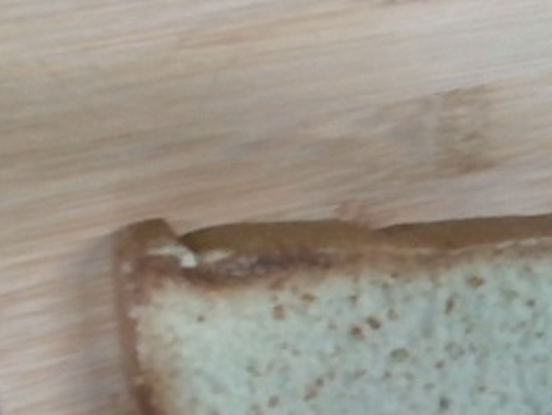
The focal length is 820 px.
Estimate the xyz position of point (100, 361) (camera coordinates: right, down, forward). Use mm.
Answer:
(-37, 32, 169)

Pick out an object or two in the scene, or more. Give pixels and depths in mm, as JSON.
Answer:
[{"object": "wooden cutting board", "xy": [440, 77], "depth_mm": 182}]

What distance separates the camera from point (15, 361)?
0.534 ft

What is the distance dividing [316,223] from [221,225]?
21mm

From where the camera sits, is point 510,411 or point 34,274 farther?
point 510,411

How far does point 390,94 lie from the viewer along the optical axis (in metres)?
0.179

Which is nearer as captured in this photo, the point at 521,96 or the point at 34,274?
the point at 34,274

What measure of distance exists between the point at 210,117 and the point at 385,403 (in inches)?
2.78

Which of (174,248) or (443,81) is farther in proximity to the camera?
(443,81)

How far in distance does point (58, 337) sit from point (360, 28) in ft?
0.291

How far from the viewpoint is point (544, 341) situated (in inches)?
7.20

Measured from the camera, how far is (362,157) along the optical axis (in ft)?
0.591

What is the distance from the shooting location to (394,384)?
0.174m

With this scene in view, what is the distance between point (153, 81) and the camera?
161 mm

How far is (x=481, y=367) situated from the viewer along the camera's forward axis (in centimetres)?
17.9

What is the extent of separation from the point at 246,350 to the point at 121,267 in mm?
30

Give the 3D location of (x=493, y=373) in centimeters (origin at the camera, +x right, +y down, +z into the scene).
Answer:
(4.8, 3.7, 18.1)

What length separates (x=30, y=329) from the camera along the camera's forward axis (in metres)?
0.163
